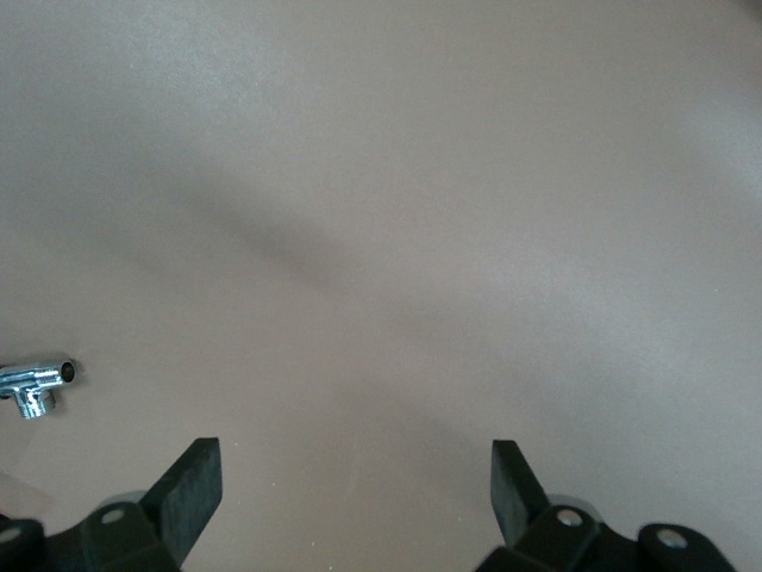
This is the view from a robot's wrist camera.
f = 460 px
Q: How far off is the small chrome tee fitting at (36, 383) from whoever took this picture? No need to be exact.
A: 0.31 meters
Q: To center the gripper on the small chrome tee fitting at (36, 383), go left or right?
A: Left
